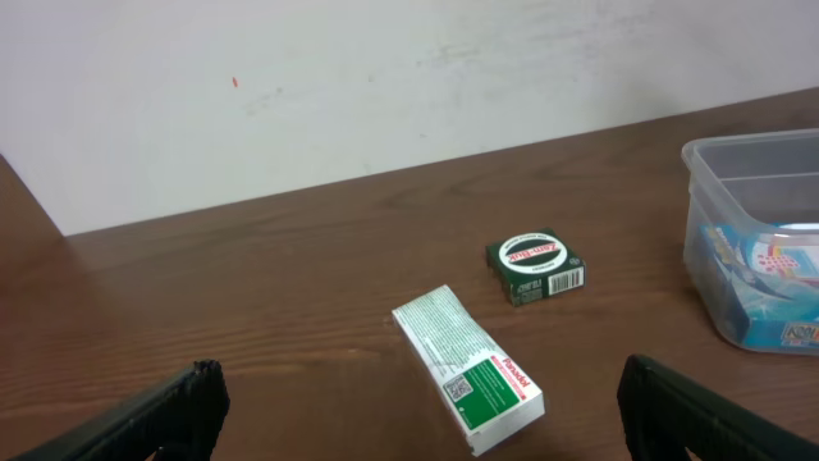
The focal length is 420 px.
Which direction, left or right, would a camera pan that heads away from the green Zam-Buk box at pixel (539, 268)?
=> left
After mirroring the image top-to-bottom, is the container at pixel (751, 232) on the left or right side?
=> right
